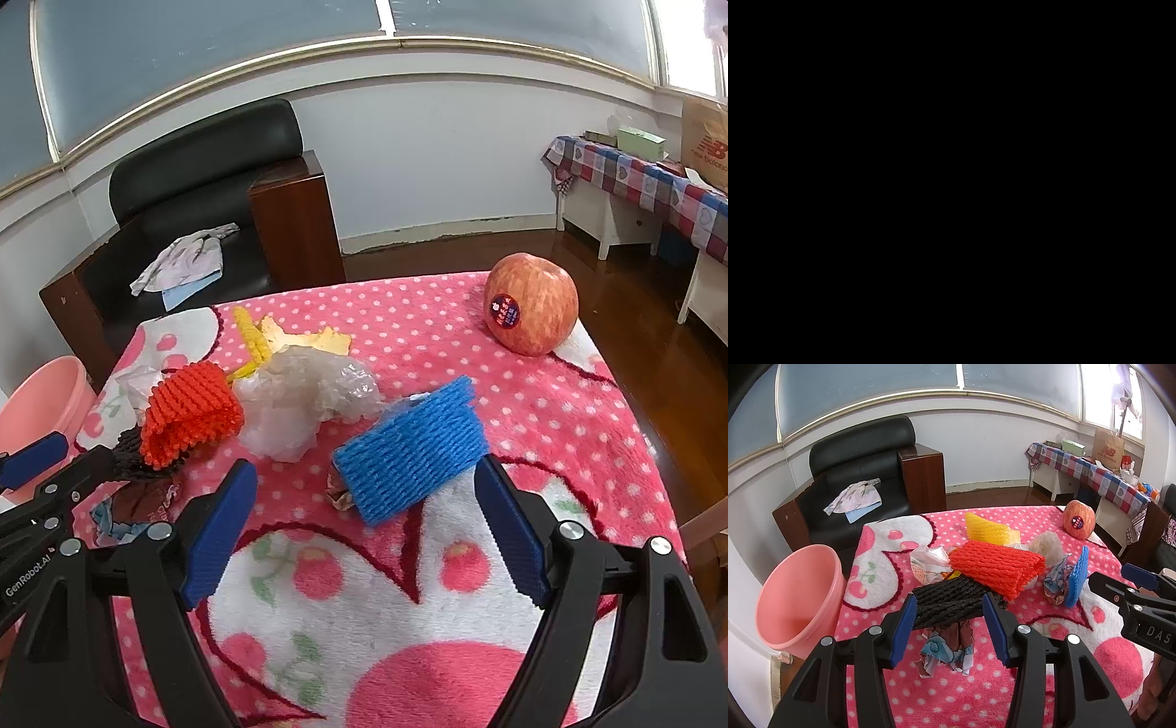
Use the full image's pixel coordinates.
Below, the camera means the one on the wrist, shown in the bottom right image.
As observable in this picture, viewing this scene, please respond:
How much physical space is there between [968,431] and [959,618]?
156.7 cm

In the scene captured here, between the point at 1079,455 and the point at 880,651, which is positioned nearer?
the point at 880,651

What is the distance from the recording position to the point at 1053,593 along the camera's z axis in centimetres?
20.5

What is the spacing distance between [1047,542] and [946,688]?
0.198 m

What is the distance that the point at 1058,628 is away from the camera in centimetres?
17.4

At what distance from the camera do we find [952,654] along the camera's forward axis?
13.7 cm

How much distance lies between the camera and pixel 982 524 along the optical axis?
0.819ft

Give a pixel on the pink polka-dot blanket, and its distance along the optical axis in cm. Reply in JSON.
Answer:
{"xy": [1008, 686], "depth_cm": 13.3}

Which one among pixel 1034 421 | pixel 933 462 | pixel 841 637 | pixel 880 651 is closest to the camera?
pixel 880 651

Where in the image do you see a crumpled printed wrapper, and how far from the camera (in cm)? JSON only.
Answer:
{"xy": [949, 650], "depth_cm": 13.9}

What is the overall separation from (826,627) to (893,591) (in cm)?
11.7

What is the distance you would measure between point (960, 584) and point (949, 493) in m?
1.565

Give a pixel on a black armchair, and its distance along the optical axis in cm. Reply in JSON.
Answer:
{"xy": [862, 476], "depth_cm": 97.0}

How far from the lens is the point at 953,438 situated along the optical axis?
124.7 cm

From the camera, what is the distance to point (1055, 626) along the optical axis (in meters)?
0.178

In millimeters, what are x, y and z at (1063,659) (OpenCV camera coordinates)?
(52, 49, 56)

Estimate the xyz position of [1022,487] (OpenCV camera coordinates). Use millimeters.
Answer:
(812, -749, 1734)

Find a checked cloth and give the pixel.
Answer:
(1098,473)

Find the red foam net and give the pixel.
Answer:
(997,568)

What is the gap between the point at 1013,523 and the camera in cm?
33.4

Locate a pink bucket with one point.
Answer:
[798,602]

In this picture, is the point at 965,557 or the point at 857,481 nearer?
the point at 965,557

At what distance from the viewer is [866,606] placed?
21.2 cm
